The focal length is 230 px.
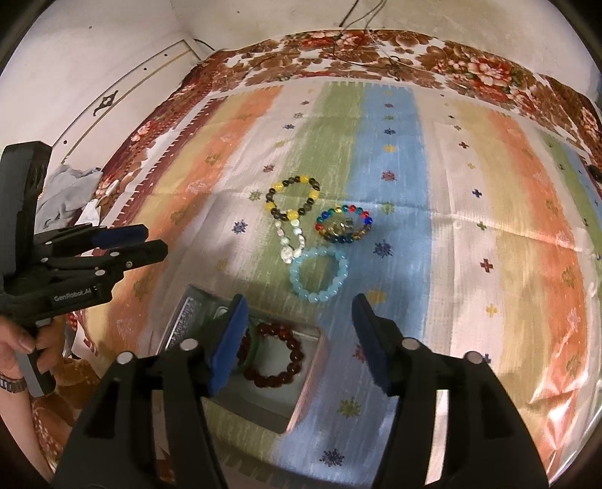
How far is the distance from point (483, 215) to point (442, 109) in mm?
293

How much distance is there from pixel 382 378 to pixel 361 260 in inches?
7.61

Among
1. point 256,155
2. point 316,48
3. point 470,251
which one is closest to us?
point 470,251

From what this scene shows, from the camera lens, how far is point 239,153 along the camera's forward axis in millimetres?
399

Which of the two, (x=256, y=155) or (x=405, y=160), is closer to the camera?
(x=405, y=160)

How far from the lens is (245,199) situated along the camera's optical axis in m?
0.335

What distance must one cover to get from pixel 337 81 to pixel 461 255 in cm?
52.7

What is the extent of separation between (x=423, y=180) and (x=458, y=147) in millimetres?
129

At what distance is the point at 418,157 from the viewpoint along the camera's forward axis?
0.312 meters

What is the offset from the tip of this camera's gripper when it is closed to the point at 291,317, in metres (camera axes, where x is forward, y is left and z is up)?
(0.111, 0.011, -0.043)

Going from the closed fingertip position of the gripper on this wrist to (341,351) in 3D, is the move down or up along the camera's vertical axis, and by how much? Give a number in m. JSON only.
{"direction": "down", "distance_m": 0.071}

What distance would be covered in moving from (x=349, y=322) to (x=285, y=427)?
0.403 ft

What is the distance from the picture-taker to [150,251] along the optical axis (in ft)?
0.485

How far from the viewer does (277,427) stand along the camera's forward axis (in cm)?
13.2

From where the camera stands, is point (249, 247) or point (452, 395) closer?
point (452, 395)

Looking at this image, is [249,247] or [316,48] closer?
[249,247]

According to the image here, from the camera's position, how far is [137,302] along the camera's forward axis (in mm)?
274

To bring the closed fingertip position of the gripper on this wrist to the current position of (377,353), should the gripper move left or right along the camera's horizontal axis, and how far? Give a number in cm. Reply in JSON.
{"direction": "right", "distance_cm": 2.8}

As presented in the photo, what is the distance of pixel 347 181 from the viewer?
12.37 inches

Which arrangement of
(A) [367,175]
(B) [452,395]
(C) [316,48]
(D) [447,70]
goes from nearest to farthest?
(B) [452,395] → (A) [367,175] → (D) [447,70] → (C) [316,48]

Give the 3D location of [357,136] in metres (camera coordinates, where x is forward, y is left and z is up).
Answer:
(0.359, -0.097, 0.183)

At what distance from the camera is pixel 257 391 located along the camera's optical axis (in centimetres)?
19.8

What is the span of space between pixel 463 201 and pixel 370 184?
138 millimetres

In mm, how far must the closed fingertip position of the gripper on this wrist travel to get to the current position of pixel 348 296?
121

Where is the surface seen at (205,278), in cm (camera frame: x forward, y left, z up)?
(28.1, 12.4, -4.5)

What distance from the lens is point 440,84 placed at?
1.443 ft

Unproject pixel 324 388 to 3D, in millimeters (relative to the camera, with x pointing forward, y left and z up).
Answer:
(190, -23, -139)
